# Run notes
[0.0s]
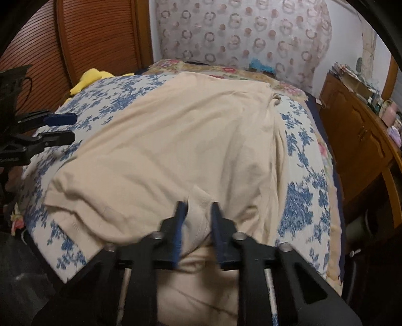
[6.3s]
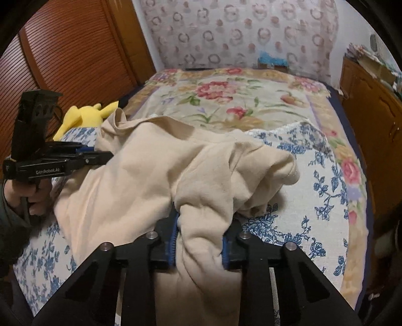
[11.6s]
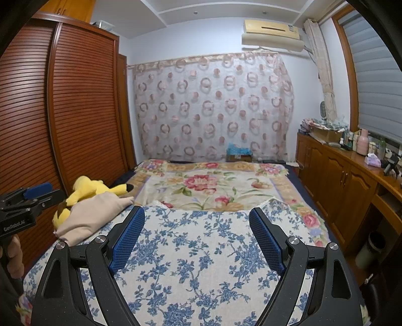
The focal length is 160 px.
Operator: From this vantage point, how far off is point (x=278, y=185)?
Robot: 104 centimetres.
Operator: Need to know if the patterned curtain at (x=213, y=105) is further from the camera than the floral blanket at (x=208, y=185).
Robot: Yes.
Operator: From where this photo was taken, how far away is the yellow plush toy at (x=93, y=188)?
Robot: 65 centimetres.
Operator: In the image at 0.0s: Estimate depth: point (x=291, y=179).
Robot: 16 centimetres.
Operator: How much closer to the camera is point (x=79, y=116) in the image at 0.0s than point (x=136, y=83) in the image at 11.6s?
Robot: 171 centimetres.
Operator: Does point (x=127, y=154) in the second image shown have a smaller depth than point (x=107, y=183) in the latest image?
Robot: Yes.
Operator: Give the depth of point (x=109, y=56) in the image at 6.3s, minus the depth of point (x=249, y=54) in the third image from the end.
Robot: -68 centimetres.
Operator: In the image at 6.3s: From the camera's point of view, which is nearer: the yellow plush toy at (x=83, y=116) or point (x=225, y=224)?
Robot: Point (x=225, y=224).
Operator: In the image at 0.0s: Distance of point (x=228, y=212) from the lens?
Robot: 12 centimetres.
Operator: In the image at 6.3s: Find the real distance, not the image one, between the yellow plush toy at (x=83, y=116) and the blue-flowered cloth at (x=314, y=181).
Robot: 83 centimetres.
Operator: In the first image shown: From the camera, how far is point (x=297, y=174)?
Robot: 17 centimetres.
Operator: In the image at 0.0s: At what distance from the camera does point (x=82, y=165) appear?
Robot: 14 centimetres.
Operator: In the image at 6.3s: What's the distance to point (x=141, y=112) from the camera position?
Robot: 82 centimetres.
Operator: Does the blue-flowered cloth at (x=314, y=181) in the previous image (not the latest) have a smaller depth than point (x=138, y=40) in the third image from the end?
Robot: Yes.
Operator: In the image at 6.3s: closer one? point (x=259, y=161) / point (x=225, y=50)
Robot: Point (x=259, y=161).
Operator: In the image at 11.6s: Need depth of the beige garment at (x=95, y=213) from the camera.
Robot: 36 centimetres.
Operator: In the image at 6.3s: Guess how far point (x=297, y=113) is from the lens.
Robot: 58 centimetres.
